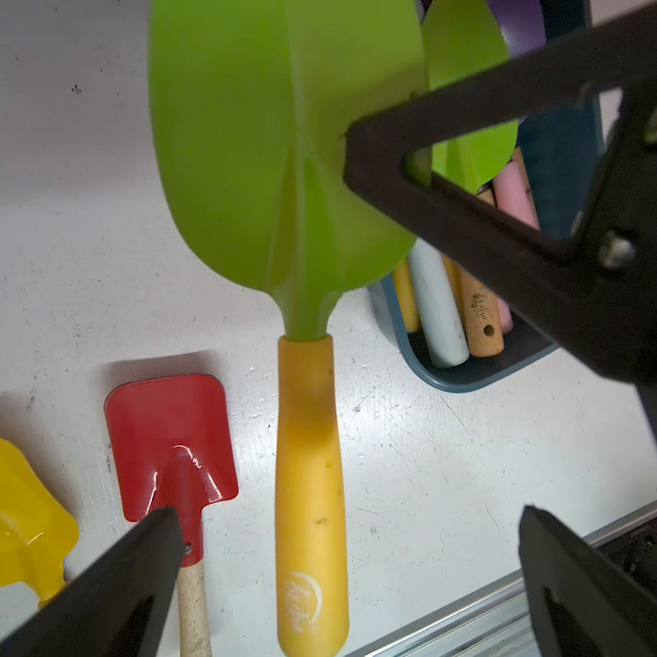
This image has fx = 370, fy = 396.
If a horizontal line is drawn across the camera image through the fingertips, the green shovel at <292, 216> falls above it.
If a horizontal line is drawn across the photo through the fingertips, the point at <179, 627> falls below it.
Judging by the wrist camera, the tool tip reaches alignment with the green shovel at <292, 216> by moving up.
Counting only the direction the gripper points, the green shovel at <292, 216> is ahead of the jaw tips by 4.1cm.
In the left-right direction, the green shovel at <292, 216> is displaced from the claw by 1.5cm left.
